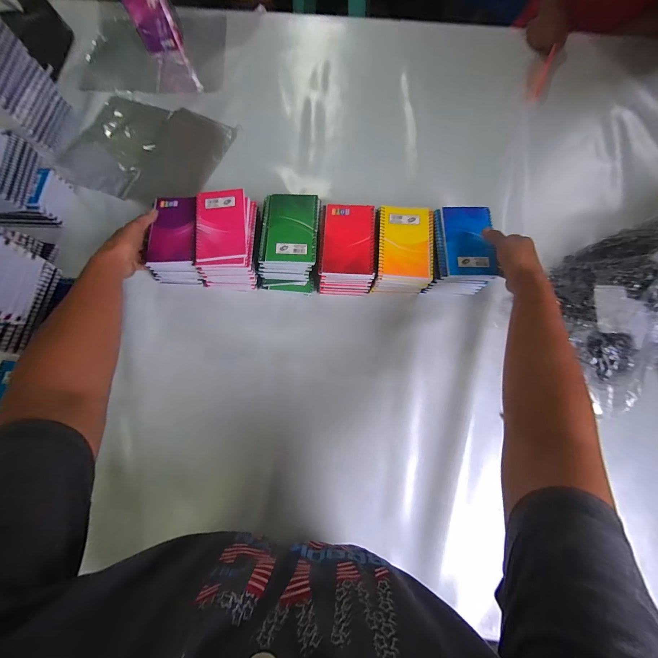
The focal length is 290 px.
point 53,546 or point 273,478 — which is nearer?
point 53,546

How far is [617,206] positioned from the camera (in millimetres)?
593

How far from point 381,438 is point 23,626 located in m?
0.404

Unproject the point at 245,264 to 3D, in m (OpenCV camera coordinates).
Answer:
(-0.136, -0.105, 0.467)

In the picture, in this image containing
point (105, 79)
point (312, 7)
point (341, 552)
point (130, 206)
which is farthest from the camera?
point (312, 7)

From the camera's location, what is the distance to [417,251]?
0.470 m

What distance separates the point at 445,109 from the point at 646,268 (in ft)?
1.807

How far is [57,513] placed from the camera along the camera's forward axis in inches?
8.16

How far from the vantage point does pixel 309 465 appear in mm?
466

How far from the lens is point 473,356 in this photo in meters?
0.472

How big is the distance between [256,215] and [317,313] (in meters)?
0.202

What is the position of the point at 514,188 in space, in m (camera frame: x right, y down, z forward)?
(0.382, -0.289, 0.586)

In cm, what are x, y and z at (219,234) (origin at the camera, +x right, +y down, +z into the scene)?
(-18.2, -15.7, 47.5)

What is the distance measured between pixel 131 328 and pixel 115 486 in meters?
0.259

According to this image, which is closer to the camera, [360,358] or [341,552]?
[341,552]

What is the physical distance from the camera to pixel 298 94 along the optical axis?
68.3 centimetres

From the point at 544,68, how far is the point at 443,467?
900mm

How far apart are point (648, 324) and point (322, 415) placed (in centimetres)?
52.6

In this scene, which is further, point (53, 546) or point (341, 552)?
point (341, 552)

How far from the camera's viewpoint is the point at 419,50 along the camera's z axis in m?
0.744

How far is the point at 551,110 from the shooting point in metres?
0.660

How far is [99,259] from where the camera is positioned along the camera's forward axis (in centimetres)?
38.8

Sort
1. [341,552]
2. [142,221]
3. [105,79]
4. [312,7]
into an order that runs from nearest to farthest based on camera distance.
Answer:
[341,552] → [142,221] → [105,79] → [312,7]
